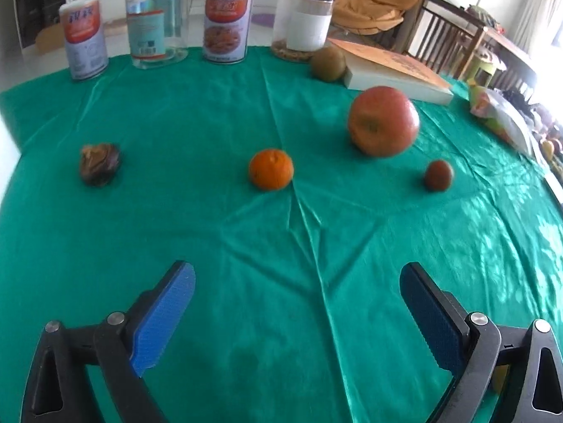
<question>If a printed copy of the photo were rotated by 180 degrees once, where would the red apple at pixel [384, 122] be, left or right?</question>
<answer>left</answer>
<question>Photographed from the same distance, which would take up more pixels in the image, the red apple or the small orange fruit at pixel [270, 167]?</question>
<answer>the red apple</answer>
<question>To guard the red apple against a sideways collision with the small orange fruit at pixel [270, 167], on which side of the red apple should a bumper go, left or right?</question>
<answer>left</answer>
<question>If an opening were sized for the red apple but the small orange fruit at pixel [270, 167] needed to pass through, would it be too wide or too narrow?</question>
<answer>too wide</answer>
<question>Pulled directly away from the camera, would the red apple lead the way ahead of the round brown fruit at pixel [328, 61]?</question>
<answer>no</answer>
